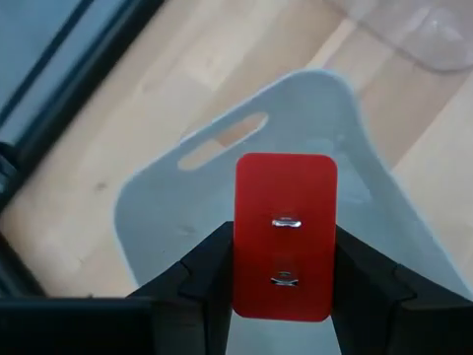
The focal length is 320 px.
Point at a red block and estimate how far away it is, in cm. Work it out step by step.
Position in the image: (285, 235)
Edge pixels: (282, 319), (286, 153)
Size in pixels = sqrt((286 - 282)^2 + (319 - 153)^2) = 166 px
Physical size: about 4.5 cm
Distance = focal length * physical size / size in pixels = 320 * 4.5 / 166 = 8.7 cm
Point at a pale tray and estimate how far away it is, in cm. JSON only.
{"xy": [165, 206], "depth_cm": 24.4}
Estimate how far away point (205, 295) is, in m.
0.061
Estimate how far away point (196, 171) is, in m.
0.243
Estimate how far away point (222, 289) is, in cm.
7.6
